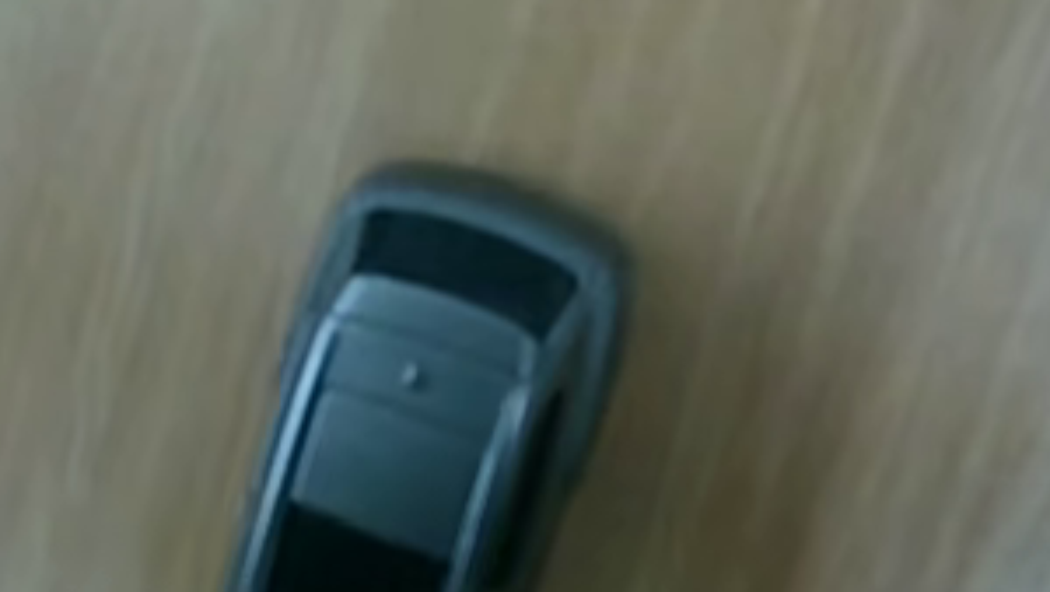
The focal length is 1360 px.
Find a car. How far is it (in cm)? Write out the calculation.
Position in the image: (453, 345)
Opposite edges: (253, 489), (535, 583)
Apparent size = √((535 − 253)² + (583 − 489)²) = 297 px
Physical size ≈ 2.4 cm
Depth = focal length × physical size ÷ apparent size = 1360 × 2.4 ÷ 297 = 11.0 cm
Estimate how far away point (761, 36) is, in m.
0.114
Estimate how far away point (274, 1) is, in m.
0.119
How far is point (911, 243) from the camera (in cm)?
11.7
